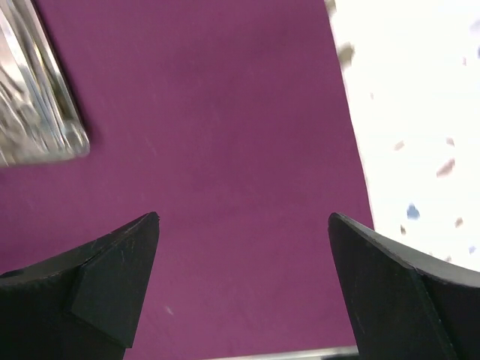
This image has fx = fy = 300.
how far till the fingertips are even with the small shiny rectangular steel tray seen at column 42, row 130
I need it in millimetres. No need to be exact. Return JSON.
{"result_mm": 140}
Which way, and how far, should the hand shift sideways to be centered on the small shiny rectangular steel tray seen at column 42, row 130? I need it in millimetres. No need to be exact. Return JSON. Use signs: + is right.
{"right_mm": -198}
